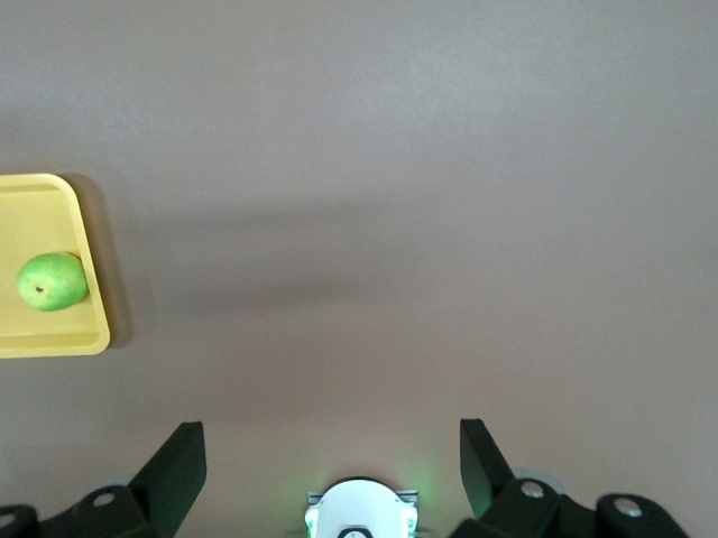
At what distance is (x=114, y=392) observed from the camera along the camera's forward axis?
69.2 cm

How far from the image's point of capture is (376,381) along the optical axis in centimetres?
66.6

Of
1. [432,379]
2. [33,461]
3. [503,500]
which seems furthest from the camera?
[33,461]

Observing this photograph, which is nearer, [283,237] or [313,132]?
[313,132]

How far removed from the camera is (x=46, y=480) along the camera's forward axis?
753mm

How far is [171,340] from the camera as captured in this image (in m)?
0.66

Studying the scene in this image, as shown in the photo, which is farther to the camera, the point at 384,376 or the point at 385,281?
the point at 384,376

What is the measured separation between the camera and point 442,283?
0.61 metres

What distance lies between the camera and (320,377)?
66.7 cm

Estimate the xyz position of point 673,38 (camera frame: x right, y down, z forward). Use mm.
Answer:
(370, -276, 512)

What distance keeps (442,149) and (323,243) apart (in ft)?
0.66

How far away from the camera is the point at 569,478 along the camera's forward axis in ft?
2.31

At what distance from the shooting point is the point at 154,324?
0.65 m

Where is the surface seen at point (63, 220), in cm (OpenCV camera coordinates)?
(-41.7, -7.1, 60.1)

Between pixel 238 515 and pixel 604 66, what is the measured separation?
882 mm

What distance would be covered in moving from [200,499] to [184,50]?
70.9cm

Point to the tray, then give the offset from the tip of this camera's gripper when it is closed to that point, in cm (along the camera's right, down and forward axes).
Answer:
(45, 341), offset (-46.9, 4.7, 48.9)

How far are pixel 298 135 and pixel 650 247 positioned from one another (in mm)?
496
